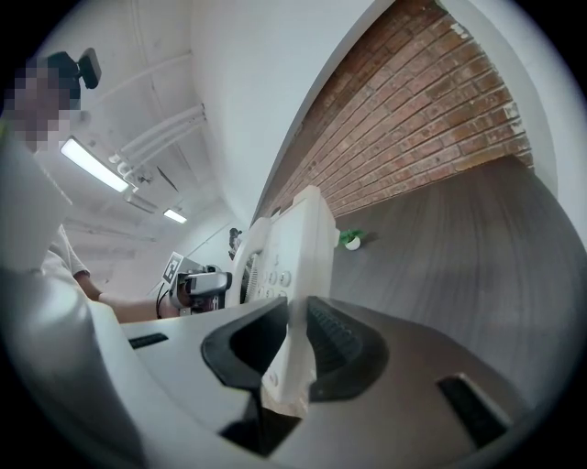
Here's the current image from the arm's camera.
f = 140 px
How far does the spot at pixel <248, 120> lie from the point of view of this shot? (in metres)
0.869 m.

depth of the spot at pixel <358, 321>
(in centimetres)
6.2 cm.

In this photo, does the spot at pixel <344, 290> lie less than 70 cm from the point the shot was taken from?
Yes.

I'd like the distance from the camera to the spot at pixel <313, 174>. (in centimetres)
101.3 cm.

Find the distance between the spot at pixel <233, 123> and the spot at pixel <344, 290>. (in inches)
60.0 in.

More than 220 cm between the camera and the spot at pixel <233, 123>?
No.

